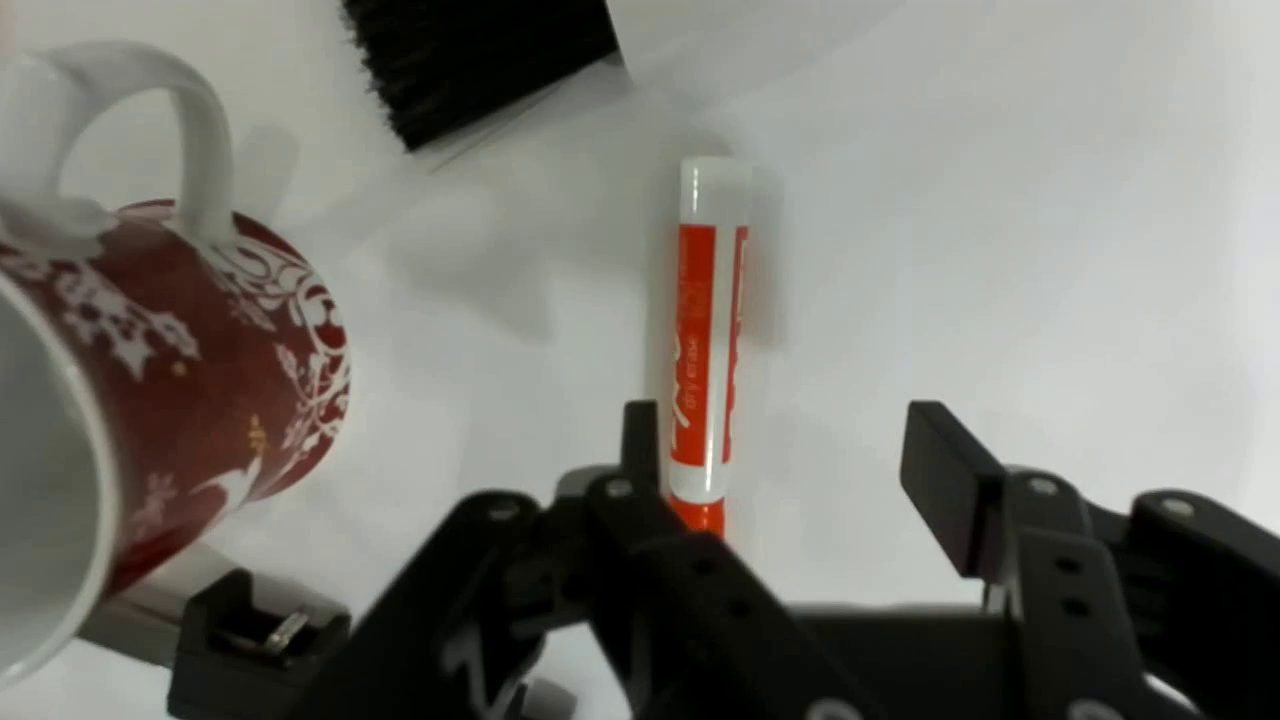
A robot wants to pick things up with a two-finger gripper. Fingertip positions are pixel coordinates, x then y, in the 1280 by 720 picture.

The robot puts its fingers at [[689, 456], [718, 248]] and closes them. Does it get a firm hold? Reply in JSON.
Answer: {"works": false, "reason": "too_narrow"}

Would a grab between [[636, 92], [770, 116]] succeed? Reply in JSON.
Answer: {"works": false, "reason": "misses"}

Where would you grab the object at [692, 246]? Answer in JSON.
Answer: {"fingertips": [[637, 318], [777, 325]]}

